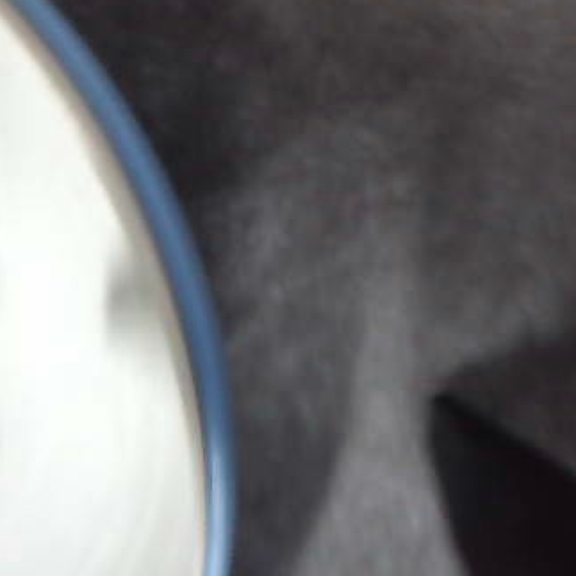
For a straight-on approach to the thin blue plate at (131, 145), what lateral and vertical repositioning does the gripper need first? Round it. Left by 1 cm, up by 4 cm.
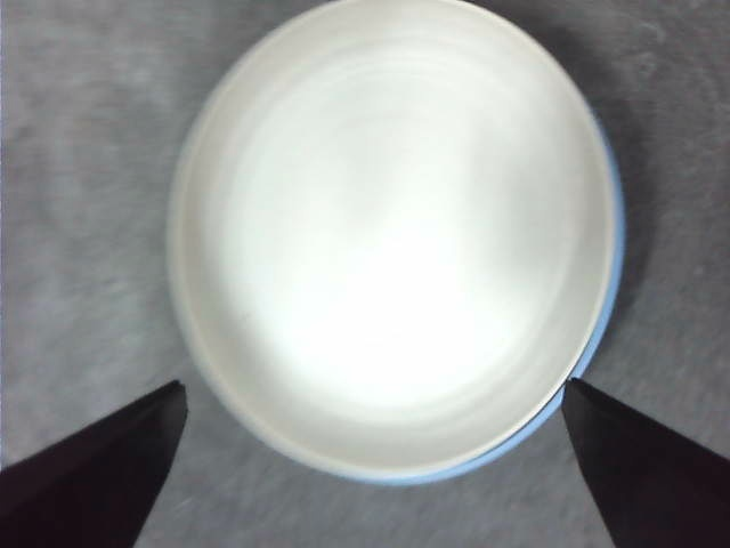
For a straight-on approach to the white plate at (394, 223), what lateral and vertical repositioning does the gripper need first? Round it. Right by 1 cm, up by 0 cm.
